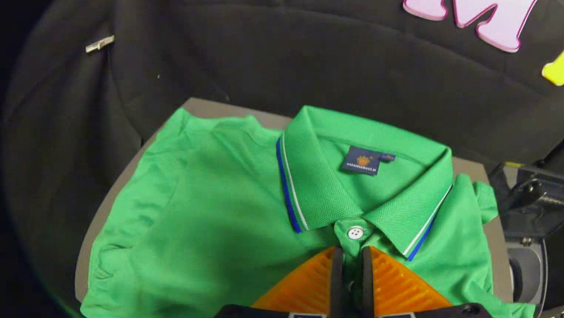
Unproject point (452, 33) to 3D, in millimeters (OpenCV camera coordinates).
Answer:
(400, -375, 421)

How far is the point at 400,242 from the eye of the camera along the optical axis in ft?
0.433

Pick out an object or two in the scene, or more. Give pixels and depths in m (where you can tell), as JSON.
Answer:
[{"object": "dark washing machine", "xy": [531, 227]}, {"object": "grey table", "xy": [86, 263]}, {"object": "green knit polo shirt", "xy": [209, 233], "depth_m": 0.172}]

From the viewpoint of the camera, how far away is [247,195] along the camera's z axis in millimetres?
190

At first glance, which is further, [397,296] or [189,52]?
[189,52]

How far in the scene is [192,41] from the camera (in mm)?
647

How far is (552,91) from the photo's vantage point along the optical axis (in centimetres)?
37.4

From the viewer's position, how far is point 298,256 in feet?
0.503

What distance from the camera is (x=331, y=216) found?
15.7cm

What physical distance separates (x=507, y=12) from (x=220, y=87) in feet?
2.957

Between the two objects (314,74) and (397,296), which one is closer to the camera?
(397,296)

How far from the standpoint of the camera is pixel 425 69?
0.532m

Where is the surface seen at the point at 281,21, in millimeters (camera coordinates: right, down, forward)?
(-29, -405, 544)

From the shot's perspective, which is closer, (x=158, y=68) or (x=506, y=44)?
(x=506, y=44)

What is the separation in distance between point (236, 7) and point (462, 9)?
23.12 inches

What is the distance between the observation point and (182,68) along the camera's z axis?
741 millimetres

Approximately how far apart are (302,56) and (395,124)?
0.386m

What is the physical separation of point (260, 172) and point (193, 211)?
0.225 feet
